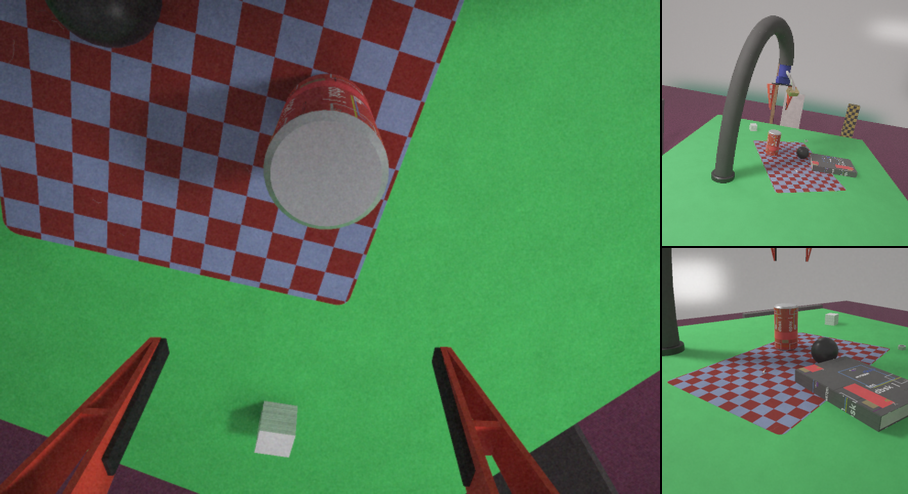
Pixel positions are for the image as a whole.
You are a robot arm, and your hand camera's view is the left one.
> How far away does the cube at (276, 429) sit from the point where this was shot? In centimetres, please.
Approximately 46.1 cm.
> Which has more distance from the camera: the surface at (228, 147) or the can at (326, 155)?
the surface at (228, 147)
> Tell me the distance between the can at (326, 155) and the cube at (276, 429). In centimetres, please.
Straight line: 34.9 cm.
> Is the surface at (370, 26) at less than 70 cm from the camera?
Yes
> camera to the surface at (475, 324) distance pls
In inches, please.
Estimated at 17.1 in.
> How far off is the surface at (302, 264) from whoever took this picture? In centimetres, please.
I'd estimate 39.5 cm.
